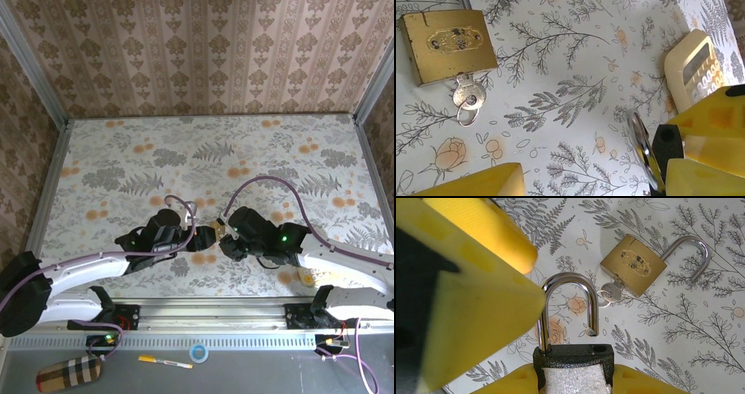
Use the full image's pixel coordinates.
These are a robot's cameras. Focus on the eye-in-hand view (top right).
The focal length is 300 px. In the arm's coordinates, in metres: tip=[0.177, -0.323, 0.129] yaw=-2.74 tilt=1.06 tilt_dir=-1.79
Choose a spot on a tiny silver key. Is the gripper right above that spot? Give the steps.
Tiny silver key: at (466, 97)
Spot straight below the gripper: (452, 175)
Error right in the picture ≈ 0.001 m
Error up in the picture ≈ 0.046 m
Picture right, in the arm's axes = (cos(yaw), sin(yaw)) = (cos(-2.74), sin(-2.74)) = (-0.920, -0.391)
Picture up, in the arm's axes = (-sin(yaw), cos(yaw)) = (0.391, -0.920)
Move = error right × picture right + error up × picture up = 0.001 × (-0.920, -0.391) + 0.046 × (0.391, -0.920) = (0.017, -0.043) m
Goal = tip + move = (0.177, -0.323) + (0.017, -0.043) = (0.194, -0.366) m
Distance to move = √(0.017² + (-0.043)²) = 0.046 m
Lined up (within 0.02 m)? 0.046 ≥ 0.02, so no
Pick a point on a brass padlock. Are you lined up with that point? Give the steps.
Brass padlock: at (449, 46)
Spot straight below the gripper: (452, 175)
Error right in the picture ≈ -0.020 m
Error up in the picture ≈ 0.069 m
Picture right, in the arm's axes = (cos(yaw), sin(yaw)) = (cos(-2.74), sin(-2.74)) = (-0.920, -0.391)
Picture up, in the arm's axes = (-sin(yaw), cos(yaw)) = (0.391, -0.920)
Move = error right × picture right + error up × picture up = -0.020 × (-0.920, -0.391) + 0.069 × (0.391, -0.920) = (0.045, -0.056) m
Goal = tip + move = (0.177, -0.323) + (0.045, -0.056) = (0.222, -0.379) m
Distance to move = √(0.045² + (-0.056)²) = 0.072 m
Lined up (within 0.02 m)? 0.072 ≥ 0.02, so no
